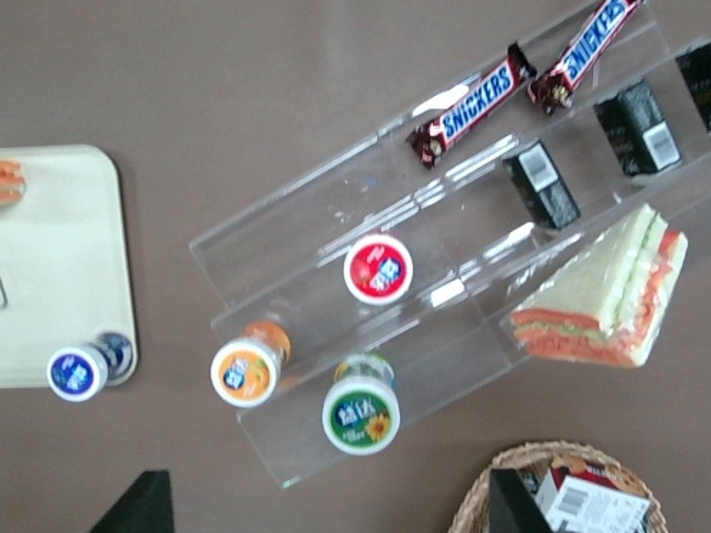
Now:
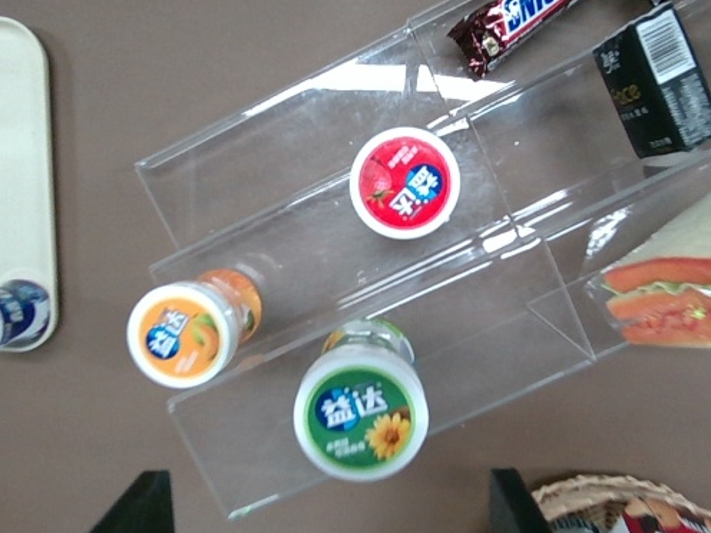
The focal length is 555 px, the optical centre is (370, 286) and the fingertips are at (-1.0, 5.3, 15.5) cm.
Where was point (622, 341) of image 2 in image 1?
[527, 355]
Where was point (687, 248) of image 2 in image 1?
[547, 303]
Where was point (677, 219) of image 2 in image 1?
[555, 275]
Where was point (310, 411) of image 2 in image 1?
[332, 417]
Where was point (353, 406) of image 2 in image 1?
[356, 412]
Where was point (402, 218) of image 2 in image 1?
[378, 292]
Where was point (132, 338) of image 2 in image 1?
[214, 377]
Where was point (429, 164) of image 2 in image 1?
[392, 257]
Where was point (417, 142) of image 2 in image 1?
[384, 245]
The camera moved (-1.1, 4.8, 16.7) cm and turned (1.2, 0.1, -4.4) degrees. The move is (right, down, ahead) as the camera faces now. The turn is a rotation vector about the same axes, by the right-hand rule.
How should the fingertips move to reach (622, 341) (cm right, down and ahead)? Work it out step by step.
In image 1: (527, 355)
Lens distortion: small
Corrected for the turn = (527, 355) rotated by (-1.2, -0.1, 4.4) degrees = (520, 379)
Disparity in x = 520 - 622 = -102 px
Pixels from centre = 520 - 370 = 150 px
Depth = (focal length × move right - pixels from centre × move ahead) / disparity = (555 × (-1.1) - 150 × 16.7) / (-102) = (-610.5 - 2505) / (-102) = -3115.5 / (-102) = 30.5 cm
Right of the camera ≈ 14.0 cm
Down from the camera ≈ 3.1 cm
Offset = (right, down, depth) - fingertips = (14.0, 3.1, 30.5) - (-1.0, 5.3, 15.5) = (15.0, -2.2, 15.0) cm
If I closed now, would that point be between the fingertips? no
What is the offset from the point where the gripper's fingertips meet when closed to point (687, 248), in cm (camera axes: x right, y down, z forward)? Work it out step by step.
In image 1: (547, 303)
Lens distortion: small
Corrected for the turn = (547, 303) rotated by (-1.2, -0.1, 4.4) degrees = (544, 328)
Disparity in x = 544 - 687 = -143 px
Pixels from centre = 544 - 370 = 174 px
Depth = (focal length × move right - pixels from centre × move ahead) / disparity = (555 × (-1.1) - 174 × 16.7) / (-143) = (-610.5 - 2905.8) / (-143) = -3516.3 / (-143) = 24.6 cm
Right of the camera ≈ 14.2 cm
Down from the camera ≈ -1.7 cm
Offset = (right, down, depth) - fingertips = (14.2, -1.7, 24.6) - (-1.0, 5.3, 15.5) = (15.2, -7.0, 9.1) cm
If I closed now, would that point be between the fingertips? no
